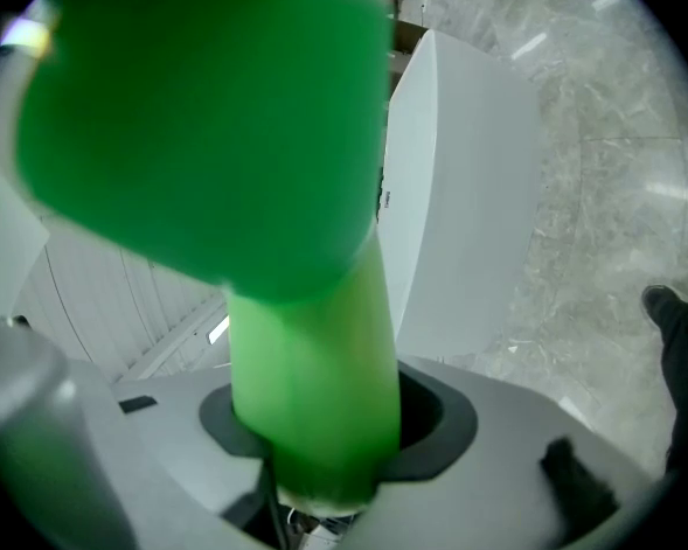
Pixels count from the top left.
**Let me know whether the spot at pixel x=223, y=324 is farther from the camera than 20 feet. Return a boolean.**
False

**I'd like the distance from the camera to the bottle at x=300, y=258. Report lengths in feet.**
0.2 feet.

**Identify whichever of the spot at pixel x=193, y=318 and the spot at pixel x=214, y=296 lies farther from the camera.**
The spot at pixel x=214, y=296.

